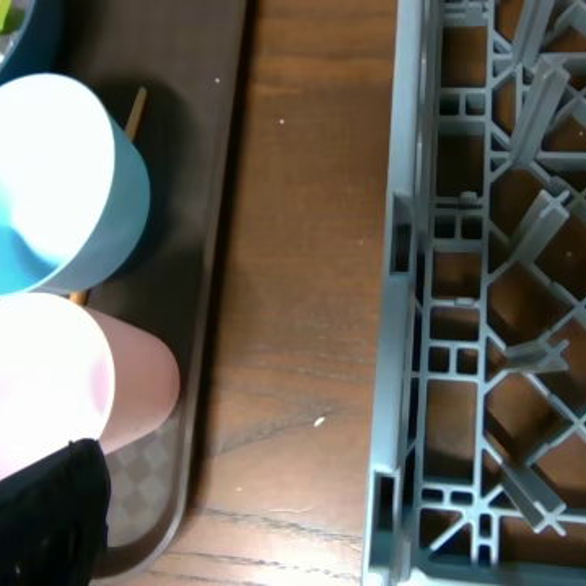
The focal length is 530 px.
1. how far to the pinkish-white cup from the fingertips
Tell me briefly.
222 mm away.
